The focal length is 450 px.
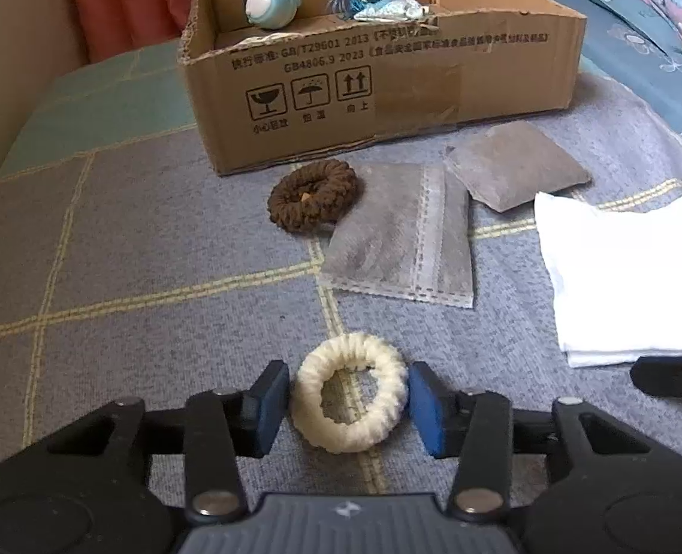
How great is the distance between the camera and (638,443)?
0.070 m

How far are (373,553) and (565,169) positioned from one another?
0.779 ft

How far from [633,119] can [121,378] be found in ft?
1.248

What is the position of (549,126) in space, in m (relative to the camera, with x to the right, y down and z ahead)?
(0.146, -0.105, 0.277)

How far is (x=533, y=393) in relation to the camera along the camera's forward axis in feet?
0.526

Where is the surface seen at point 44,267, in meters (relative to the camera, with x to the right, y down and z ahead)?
(-0.174, -0.005, 0.220)

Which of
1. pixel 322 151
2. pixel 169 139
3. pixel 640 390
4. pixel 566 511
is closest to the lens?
pixel 566 511

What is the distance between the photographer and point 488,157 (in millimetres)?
227

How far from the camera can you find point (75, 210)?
0.248m

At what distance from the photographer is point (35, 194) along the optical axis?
0.265 meters

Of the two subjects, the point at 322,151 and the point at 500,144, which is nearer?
the point at 500,144

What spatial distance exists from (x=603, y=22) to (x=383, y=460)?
3.518 ft

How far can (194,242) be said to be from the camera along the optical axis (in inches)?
8.80

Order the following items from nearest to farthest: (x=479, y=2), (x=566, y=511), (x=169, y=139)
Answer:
(x=566, y=511)
(x=169, y=139)
(x=479, y=2)

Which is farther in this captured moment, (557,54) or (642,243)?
(557,54)

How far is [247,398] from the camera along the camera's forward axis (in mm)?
113

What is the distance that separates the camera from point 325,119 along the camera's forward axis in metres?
0.242

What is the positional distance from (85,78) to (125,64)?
0.048 metres

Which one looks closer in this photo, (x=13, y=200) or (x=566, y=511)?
(x=566, y=511)

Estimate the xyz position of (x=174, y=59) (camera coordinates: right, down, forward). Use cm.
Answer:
(-16.7, -21.5, 38.5)

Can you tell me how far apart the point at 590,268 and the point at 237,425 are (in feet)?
0.563

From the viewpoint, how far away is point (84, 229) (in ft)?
0.775

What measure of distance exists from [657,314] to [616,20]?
40.30 inches
